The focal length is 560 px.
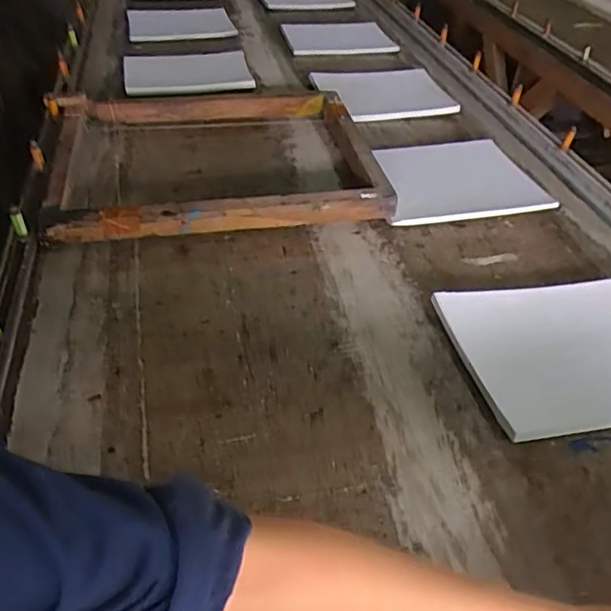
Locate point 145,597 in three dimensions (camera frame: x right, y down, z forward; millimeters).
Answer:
(-75, 138, 266)

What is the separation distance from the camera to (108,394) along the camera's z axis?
0.608 metres

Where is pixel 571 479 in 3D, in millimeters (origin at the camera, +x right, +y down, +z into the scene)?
(262, 171, 554)

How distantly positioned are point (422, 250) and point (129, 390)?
45.2 cm

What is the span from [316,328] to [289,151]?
455 millimetres

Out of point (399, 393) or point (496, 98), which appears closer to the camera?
point (399, 393)

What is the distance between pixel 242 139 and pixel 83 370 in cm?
57.7

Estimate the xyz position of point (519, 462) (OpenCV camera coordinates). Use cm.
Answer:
(21.3, 15.5, 55.9)

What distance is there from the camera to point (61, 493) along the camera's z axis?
25.6cm

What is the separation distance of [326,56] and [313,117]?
39.6cm

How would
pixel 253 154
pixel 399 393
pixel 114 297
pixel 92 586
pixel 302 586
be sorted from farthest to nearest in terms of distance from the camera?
pixel 253 154, pixel 114 297, pixel 399 393, pixel 302 586, pixel 92 586

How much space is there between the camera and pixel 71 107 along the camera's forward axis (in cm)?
100.4

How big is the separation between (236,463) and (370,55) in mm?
1165

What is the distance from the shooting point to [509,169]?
94.3cm

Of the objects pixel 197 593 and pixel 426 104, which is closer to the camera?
pixel 197 593

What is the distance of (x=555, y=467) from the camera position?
0.559m

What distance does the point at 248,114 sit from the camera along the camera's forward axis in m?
1.061

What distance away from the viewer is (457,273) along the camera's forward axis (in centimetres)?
78.4

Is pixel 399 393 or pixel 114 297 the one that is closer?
pixel 399 393

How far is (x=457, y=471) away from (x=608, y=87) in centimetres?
133.6

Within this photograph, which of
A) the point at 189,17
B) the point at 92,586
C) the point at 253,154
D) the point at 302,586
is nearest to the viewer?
the point at 92,586

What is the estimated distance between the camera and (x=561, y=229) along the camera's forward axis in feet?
2.886

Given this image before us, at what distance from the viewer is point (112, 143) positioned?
994mm
